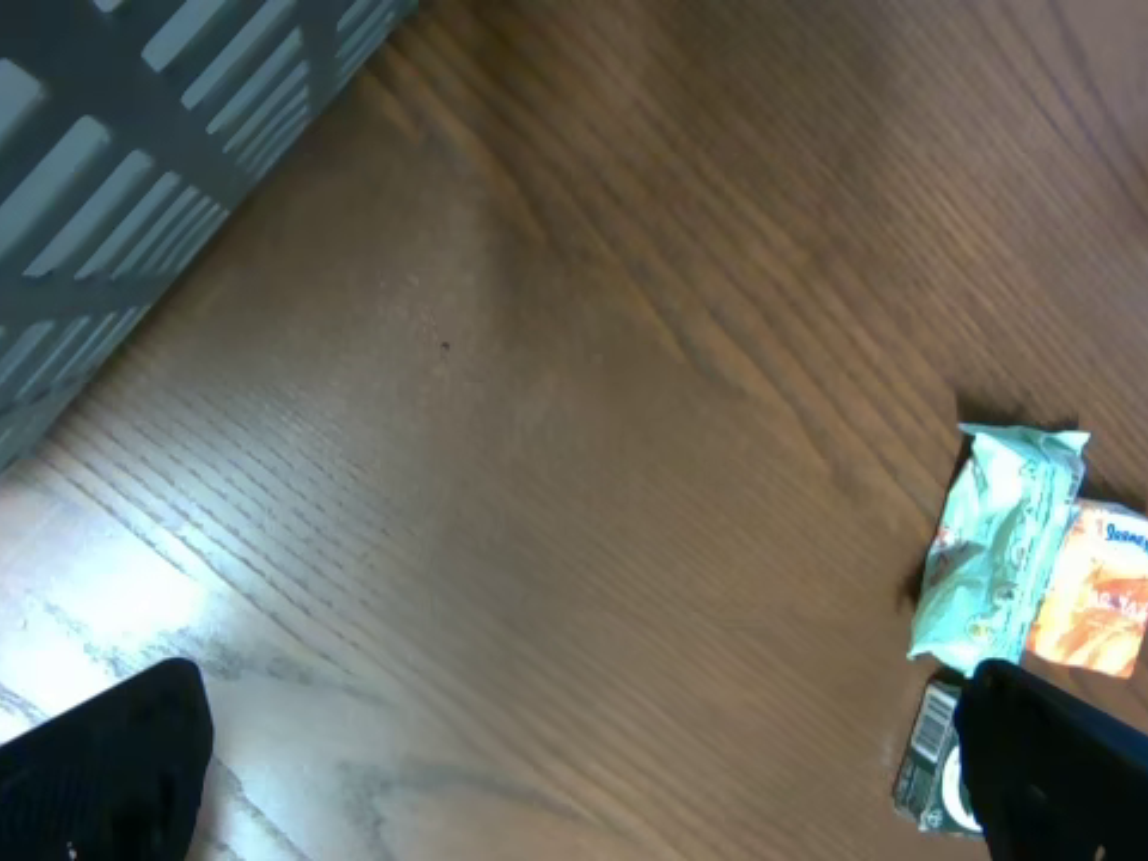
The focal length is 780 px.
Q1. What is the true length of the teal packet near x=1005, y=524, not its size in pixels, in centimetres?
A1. Approximately 10.9 cm.

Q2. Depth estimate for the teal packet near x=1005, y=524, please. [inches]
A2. Approximately 13.0 in.

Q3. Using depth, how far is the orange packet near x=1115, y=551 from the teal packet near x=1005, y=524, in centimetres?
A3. Approximately 6.4 cm.

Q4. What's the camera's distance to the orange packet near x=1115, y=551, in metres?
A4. Approximately 0.348 m.

